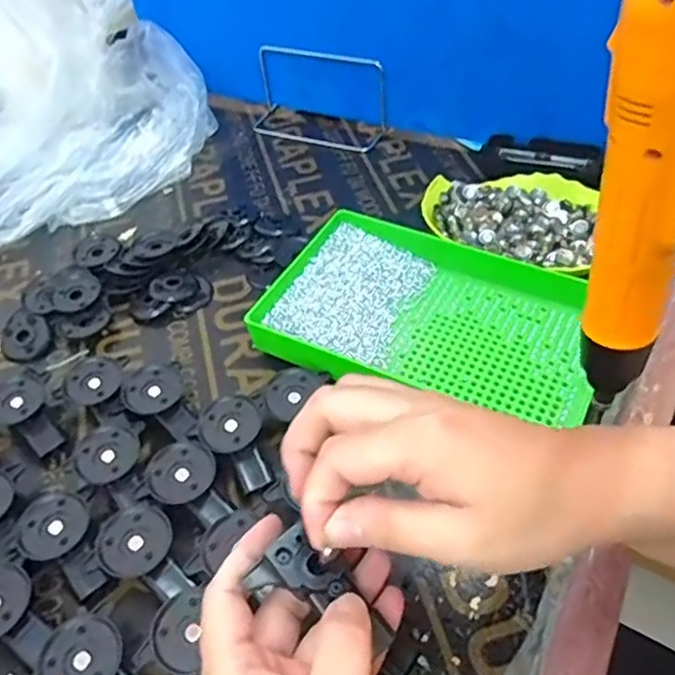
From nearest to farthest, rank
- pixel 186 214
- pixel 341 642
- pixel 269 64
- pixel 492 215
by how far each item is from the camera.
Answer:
pixel 341 642 → pixel 492 215 → pixel 186 214 → pixel 269 64

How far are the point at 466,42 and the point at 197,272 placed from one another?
331mm

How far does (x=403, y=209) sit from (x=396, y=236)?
80mm

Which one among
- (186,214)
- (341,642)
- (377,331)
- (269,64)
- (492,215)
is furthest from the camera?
(269,64)

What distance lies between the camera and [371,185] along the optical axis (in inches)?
24.82

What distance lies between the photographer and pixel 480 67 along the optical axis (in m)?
0.60

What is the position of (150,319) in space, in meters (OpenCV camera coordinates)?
(-0.158, -0.015, 0.528)

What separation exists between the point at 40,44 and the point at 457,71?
1.382ft

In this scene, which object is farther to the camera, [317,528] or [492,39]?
[492,39]

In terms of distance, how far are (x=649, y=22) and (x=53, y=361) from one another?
468mm

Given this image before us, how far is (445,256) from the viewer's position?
51.0 cm

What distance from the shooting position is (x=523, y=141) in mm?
629

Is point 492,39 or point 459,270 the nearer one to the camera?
point 459,270

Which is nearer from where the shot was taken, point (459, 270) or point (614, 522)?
point (614, 522)

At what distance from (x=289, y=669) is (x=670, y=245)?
236 millimetres

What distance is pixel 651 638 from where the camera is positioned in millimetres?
516

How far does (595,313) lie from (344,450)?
13.1 cm

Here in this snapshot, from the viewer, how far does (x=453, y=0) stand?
56.3 cm

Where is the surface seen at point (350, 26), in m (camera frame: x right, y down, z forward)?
(0.013, -0.314, 0.631)

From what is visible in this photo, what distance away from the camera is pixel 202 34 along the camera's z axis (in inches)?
27.14

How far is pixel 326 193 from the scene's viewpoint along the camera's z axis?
2.052 ft

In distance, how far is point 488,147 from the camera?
61.1 cm

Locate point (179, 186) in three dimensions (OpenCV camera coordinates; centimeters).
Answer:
(-16.3, -15.7, 64.8)
